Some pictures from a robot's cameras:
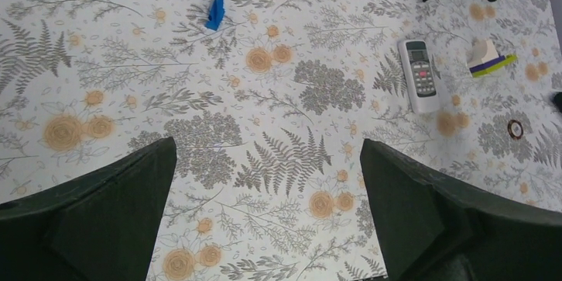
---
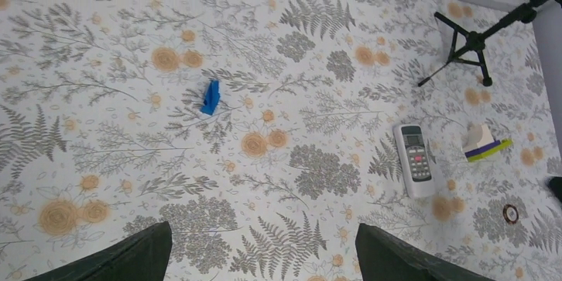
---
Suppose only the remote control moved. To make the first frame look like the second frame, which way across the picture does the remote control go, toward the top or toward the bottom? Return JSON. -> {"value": "toward the bottom"}
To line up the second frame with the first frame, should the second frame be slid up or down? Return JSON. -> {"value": "up"}
